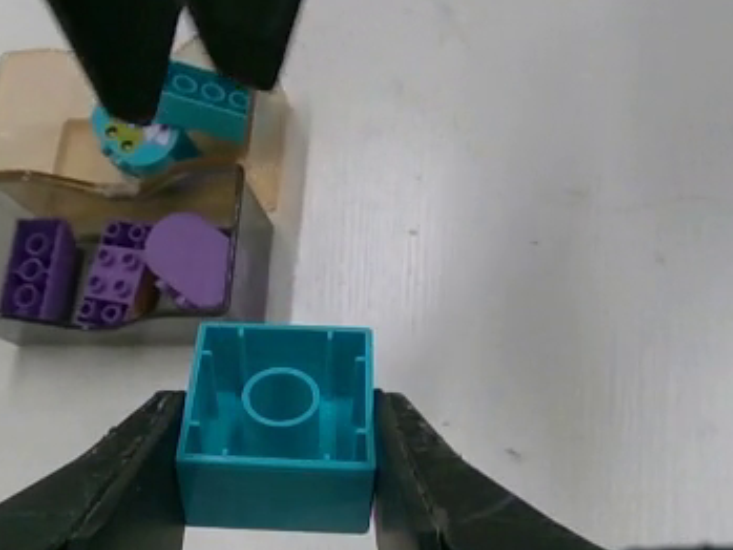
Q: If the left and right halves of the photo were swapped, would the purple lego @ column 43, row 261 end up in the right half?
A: Yes
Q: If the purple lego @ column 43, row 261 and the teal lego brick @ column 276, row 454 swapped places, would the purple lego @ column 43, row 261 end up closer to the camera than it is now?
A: Yes
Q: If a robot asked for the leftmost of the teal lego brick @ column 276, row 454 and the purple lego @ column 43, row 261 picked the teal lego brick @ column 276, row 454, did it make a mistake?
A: Yes
